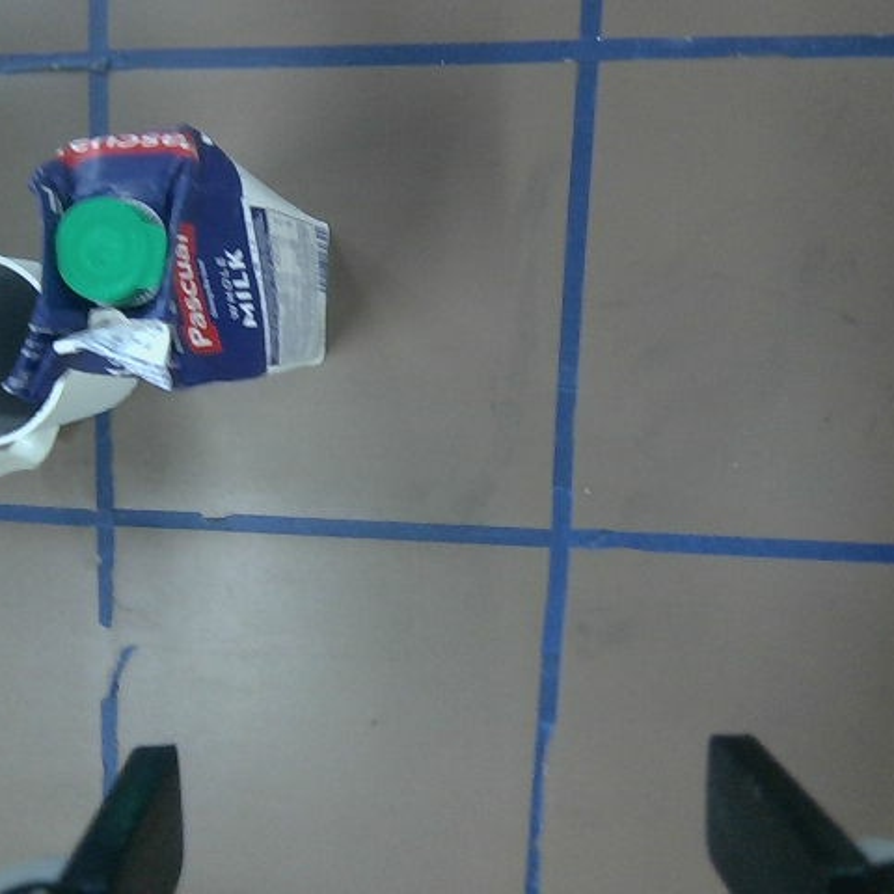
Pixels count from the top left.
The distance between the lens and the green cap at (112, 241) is 25 cm.
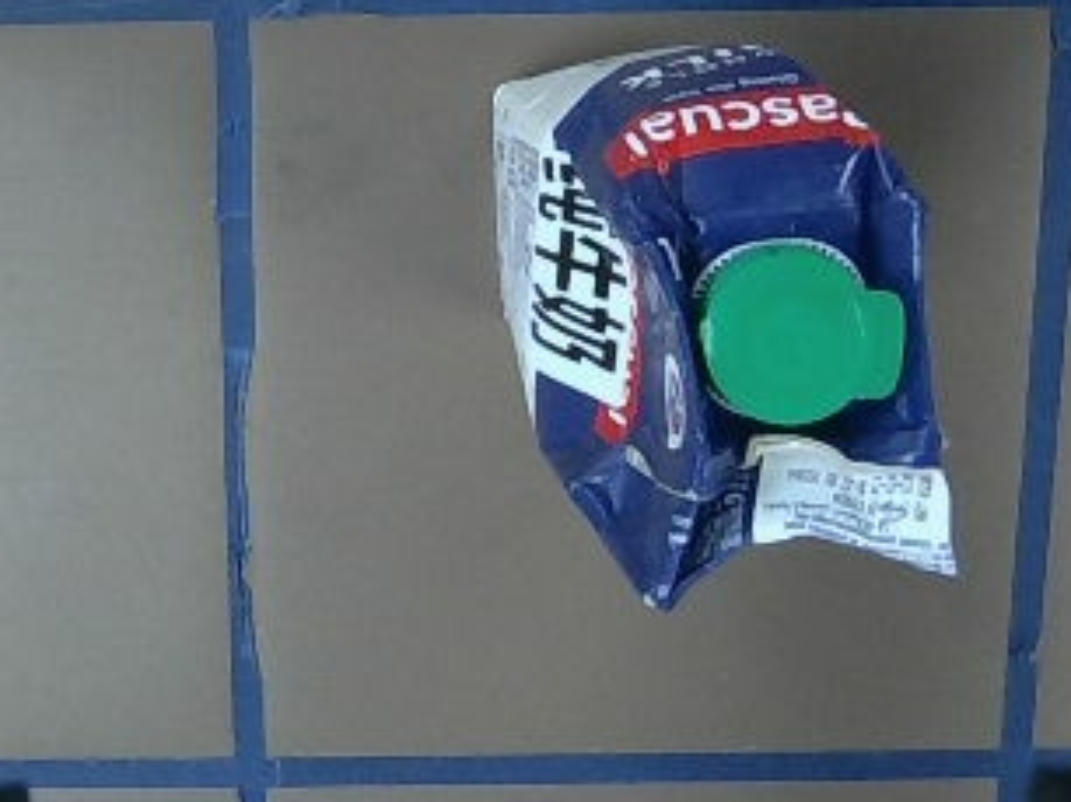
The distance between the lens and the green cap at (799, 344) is 28 cm.
